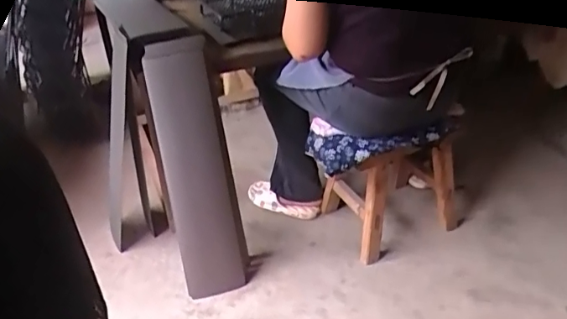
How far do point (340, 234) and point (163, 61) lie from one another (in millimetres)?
670

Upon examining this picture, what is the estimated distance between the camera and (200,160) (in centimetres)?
137.6

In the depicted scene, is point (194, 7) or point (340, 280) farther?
point (194, 7)

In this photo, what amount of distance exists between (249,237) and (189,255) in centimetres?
22.0

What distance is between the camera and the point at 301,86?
4.322 feet

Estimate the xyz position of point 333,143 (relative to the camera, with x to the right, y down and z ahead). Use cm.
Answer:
(12.0, -3.9, 122.1)

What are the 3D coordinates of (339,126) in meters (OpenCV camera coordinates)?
(0.138, -0.082, 1.257)

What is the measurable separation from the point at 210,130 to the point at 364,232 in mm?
494

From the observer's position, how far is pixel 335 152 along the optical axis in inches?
47.68

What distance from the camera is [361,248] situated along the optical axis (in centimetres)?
139.5

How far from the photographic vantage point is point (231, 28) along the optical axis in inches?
57.83

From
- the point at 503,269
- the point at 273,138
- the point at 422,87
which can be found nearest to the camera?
the point at 422,87

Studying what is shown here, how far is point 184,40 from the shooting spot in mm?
1328

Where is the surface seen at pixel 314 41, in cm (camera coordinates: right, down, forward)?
(7.9, -30.3, 131.2)

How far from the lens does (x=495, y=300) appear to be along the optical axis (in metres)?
1.205

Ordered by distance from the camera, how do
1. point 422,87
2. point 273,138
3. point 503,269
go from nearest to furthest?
point 422,87 < point 503,269 < point 273,138

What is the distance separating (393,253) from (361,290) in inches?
5.30

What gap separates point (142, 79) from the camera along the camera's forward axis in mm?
1275

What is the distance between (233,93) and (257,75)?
0.517 meters

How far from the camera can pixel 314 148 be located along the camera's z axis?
1.306m

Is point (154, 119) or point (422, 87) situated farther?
point (154, 119)

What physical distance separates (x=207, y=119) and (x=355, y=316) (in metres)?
0.628
